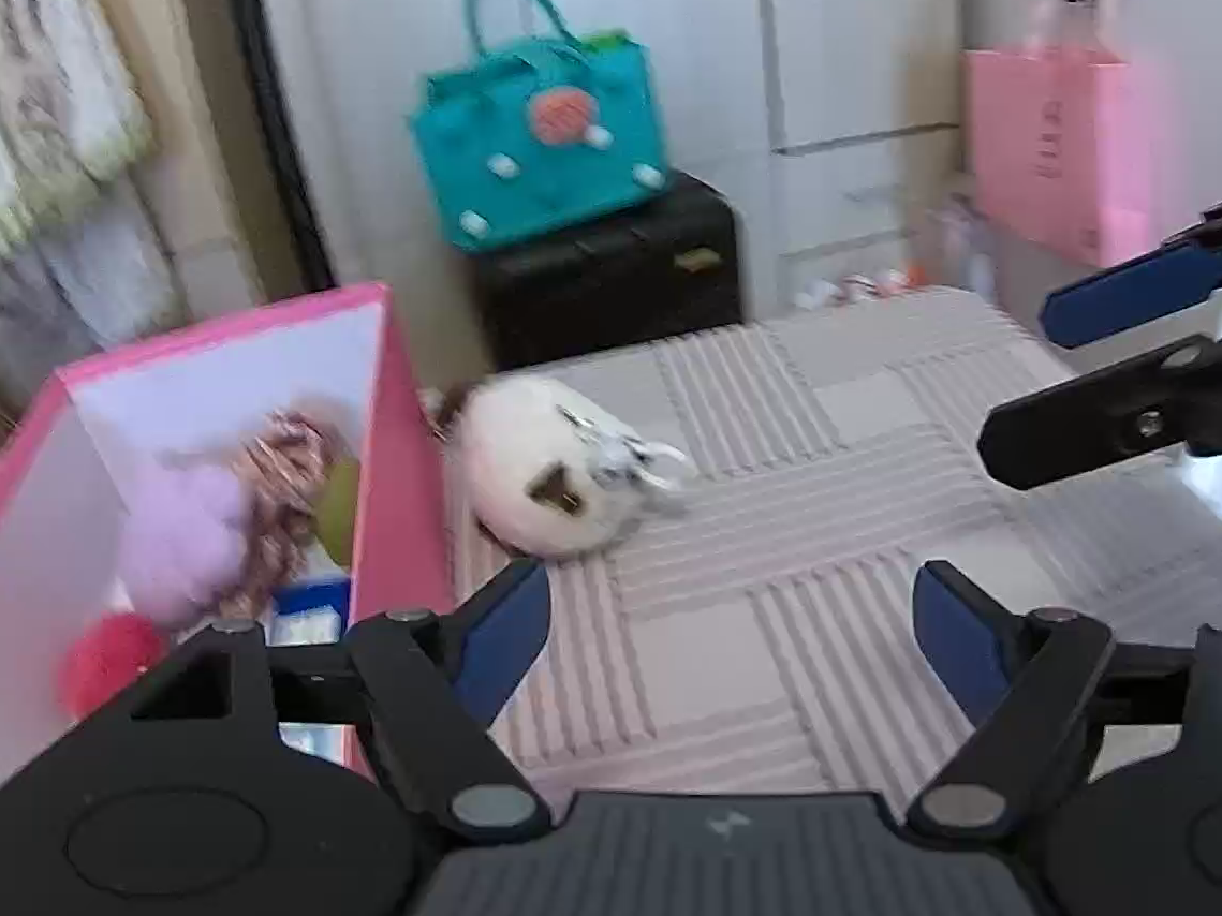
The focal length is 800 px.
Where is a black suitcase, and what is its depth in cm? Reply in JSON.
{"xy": [650, 270], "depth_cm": 96.1}
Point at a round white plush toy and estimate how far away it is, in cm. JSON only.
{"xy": [555, 474], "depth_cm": 31.2}
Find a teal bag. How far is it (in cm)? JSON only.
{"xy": [543, 135], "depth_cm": 85.6}
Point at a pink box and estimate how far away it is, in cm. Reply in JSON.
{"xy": [149, 407], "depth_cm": 32.8}
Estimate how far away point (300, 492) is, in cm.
31.7
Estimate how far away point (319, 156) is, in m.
0.94
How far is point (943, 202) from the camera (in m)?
1.28
